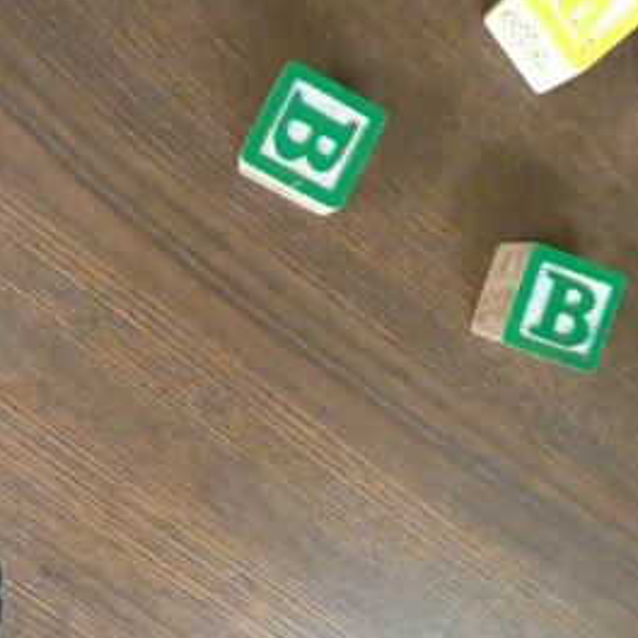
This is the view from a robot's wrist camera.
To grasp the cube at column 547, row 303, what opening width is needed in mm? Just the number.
38
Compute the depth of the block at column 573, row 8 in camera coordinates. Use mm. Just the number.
216
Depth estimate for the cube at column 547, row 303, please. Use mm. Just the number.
220
